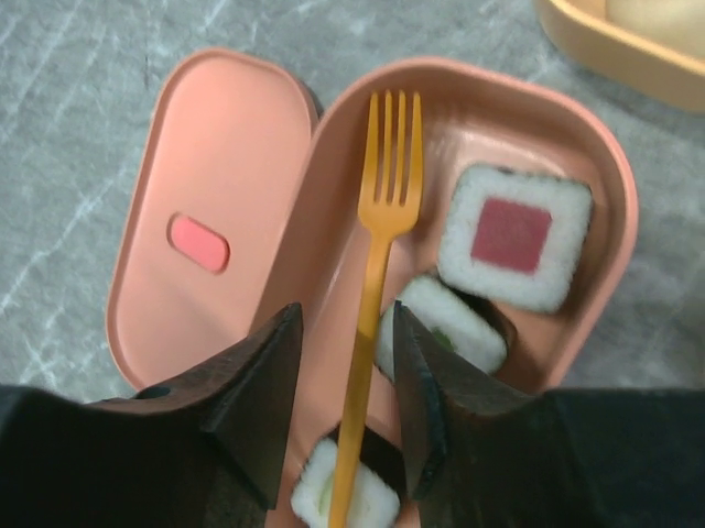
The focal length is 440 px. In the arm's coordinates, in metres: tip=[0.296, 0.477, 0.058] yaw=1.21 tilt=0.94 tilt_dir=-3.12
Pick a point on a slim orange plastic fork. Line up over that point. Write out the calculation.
Slim orange plastic fork: pixel (390, 200)
Going straight down, the gripper lands at: (354, 312)
Gap right in the image: about 0.010 m
Gap up in the image: about 0.040 m
Image right, in the arm's axes = (cos(yaw), sin(yaw)) = (cos(1.21), sin(1.21)) = (0.353, 0.936)
Image up, in the arm's axes = (-sin(yaw), cos(yaw)) = (-0.936, 0.353)
Move = gap right * image right + gap up * image up = 0.010 * (0.353, 0.936) + 0.040 * (-0.936, 0.353) = (-0.034, 0.023) m
Target = tip + move = (0.296, 0.477) + (-0.034, 0.023) = (0.262, 0.500) m
Length of the move = sqrt((-0.034)^2 + 0.023^2) = 0.041 m
Lined up before the move (within 0.02 m)? 0.041 >= 0.02, so no
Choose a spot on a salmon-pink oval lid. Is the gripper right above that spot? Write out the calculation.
Salmon-pink oval lid: pixel (234, 121)
Going straight down, the gripper lands at: (354, 312)
Gap right in the image: about -0.079 m
Gap up in the image: about 0.085 m
Image right, in the arm's axes = (cos(yaw), sin(yaw)) = (cos(1.21), sin(1.21)) = (0.353, 0.936)
Image up, in the arm's axes = (-sin(yaw), cos(yaw)) = (-0.936, 0.353)
Move = gap right * image right + gap up * image up = -0.079 * (0.353, 0.936) + 0.085 * (-0.936, 0.353) = (-0.107, -0.044) m
Target = tip + move = (0.296, 0.477) + (-0.107, -0.044) = (0.189, 0.433) m
Length of the move = sqrt((-0.107)^2 + (-0.044)^2) = 0.116 m
Lined up (within 0.02 m)? 0.116 >= 0.02, so no
